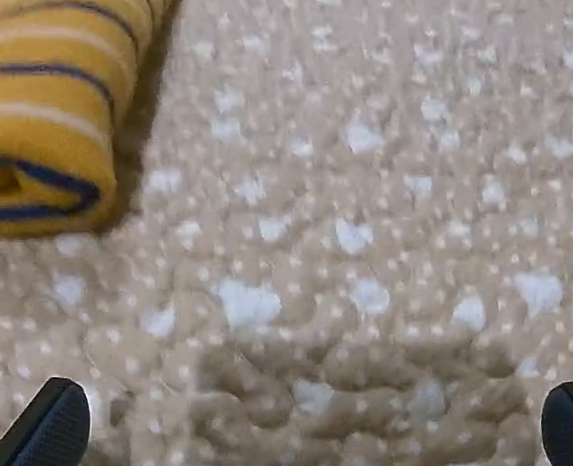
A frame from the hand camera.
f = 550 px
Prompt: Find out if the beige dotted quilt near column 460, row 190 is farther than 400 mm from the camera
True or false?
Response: false

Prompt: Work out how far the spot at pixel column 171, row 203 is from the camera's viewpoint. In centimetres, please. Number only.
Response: 19.6

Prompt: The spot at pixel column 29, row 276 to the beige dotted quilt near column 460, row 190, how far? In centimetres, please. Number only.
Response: 16.4

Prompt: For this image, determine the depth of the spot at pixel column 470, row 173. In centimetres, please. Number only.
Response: 22.2

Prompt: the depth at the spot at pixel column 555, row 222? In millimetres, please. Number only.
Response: 201

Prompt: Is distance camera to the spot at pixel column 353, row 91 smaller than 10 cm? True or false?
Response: false

